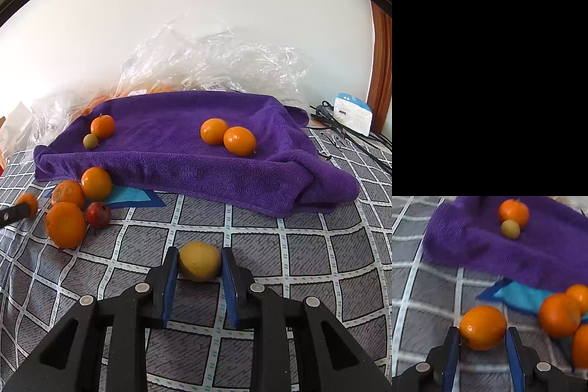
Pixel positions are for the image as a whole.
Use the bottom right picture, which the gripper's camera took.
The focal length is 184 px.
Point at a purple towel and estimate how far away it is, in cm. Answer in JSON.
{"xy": [545, 245], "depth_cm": 24.1}
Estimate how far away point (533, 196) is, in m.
0.300
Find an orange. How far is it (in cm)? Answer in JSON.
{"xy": [483, 327], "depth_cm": 10.8}
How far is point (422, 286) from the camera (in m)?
0.143
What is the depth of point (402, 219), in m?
0.192
